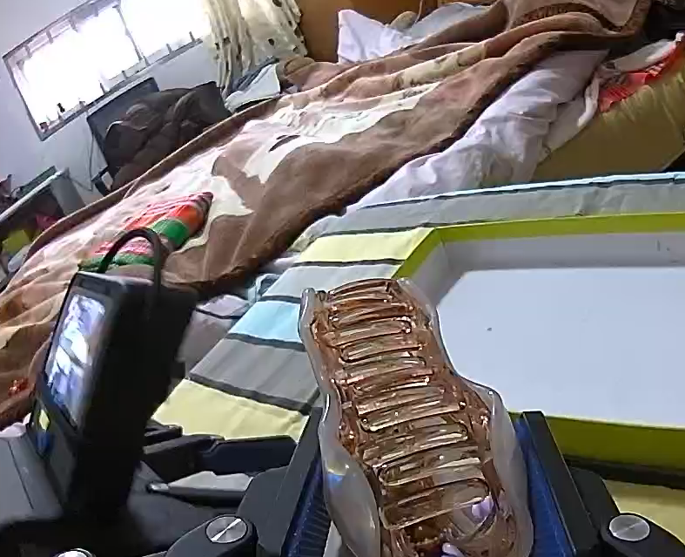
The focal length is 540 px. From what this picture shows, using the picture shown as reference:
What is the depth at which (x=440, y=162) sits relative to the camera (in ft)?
2.37

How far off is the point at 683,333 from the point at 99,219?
6.071ft

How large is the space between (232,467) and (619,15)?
1.13m

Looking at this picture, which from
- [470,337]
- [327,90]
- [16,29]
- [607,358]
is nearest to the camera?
[607,358]

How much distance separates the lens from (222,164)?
4.196 ft

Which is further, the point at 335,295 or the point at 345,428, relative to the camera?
the point at 335,295

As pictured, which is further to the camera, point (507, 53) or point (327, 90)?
point (327, 90)

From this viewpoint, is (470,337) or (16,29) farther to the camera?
(16,29)

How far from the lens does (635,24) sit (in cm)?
90.0

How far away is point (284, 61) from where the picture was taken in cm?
263.1

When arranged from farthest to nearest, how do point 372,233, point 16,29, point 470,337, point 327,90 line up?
point 16,29
point 327,90
point 372,233
point 470,337

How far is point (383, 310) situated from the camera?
12.4 centimetres

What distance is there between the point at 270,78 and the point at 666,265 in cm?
255.2

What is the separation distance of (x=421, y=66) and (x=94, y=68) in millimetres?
2075

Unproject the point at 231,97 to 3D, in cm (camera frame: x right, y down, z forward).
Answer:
(-58.8, -92.4, 262.1)

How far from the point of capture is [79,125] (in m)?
2.51

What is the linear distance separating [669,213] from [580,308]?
0.08m

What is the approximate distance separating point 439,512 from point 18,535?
0.13 m

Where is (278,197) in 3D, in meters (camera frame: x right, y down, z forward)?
(-0.101, -0.127, 0.836)

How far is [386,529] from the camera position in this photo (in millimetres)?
89

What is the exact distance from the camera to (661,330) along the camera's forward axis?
24.0 centimetres

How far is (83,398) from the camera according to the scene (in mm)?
152

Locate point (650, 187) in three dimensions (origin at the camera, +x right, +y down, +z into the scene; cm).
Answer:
(22.9, -7.1, 35.2)
